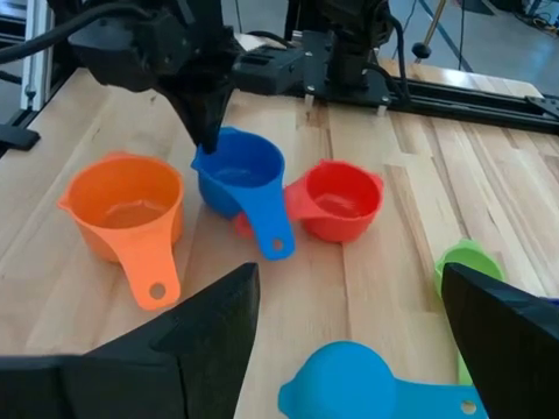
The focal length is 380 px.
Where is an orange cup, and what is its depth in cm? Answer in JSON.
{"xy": [122, 197], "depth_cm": 34.2}
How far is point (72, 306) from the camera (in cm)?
28.0
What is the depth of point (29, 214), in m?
0.33
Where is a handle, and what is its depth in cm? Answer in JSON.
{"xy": [143, 251], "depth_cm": 27.1}
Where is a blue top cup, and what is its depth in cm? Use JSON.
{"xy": [239, 172], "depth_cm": 38.5}
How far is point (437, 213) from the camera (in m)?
0.43
